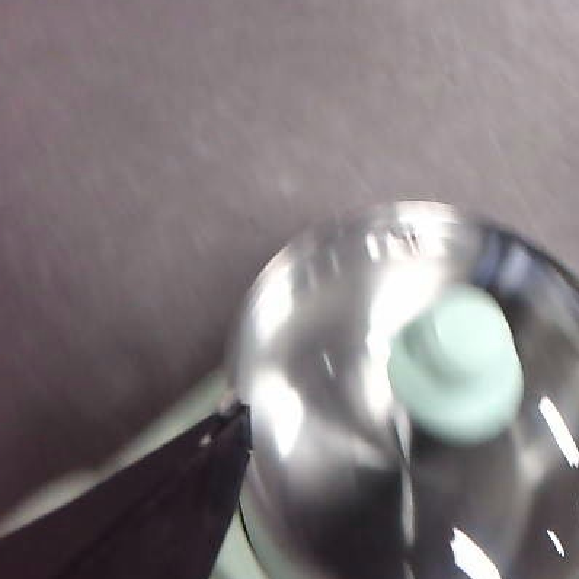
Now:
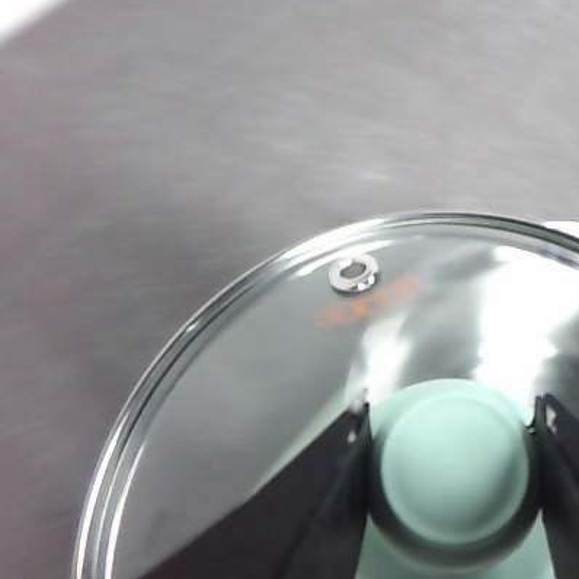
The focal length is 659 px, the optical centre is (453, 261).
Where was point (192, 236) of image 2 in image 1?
[98, 216]
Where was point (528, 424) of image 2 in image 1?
moved
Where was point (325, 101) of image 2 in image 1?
[248, 114]
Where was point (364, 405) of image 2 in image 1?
moved
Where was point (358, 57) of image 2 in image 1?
[285, 81]
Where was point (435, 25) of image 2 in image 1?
[361, 66]
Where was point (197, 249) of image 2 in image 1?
[100, 228]
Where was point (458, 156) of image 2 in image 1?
[366, 180]
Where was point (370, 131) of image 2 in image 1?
[287, 147]
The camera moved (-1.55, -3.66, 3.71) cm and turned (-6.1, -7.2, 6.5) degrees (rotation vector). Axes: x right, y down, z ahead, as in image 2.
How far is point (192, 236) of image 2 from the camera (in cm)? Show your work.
In image 1: (98, 216)
Lens distortion: small
With the camera's turn undone = (98, 216) rotated by (6.1, 7.2, -6.5) degrees = (189, 184)
Parallax in y = 184 - 236 = -52 px
Pixels from centre = 184 - 261 = -77 px
Depth = (focal length * move down - pixels from centre * move ahead) / parallax = (659 * (-3.66) - (-77) * 3.71) / (-52) = (-2411.94 - (-285.67)) / (-52) = -2126.27 / (-52) = 40.9 cm
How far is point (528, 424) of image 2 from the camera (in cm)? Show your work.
In image 1: it moved, so can't triangulate
Depth by eye ~ 11.6 cm
